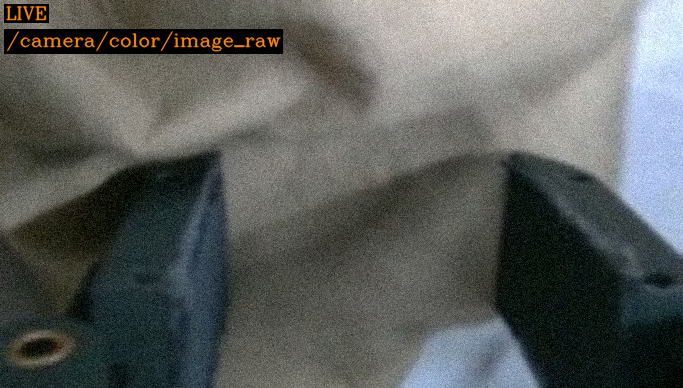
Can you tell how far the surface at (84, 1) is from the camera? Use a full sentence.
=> In camera coordinates, the surface at (84, 1) has a depth of 83 mm.
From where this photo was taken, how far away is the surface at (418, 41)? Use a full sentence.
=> The surface at (418, 41) has a depth from the camera of 87 mm.
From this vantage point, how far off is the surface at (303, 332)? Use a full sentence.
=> From the lens, the surface at (303, 332) is about 106 mm away.
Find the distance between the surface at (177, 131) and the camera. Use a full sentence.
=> In this image, the depth of the surface at (177, 131) is roughly 85 mm.
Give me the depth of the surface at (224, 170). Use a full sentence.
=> In camera coordinates, the surface at (224, 170) has a depth of 92 mm.
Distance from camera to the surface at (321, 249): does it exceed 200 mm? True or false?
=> false
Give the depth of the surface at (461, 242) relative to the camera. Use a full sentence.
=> The surface at (461, 242) has a depth from the camera of 102 mm.
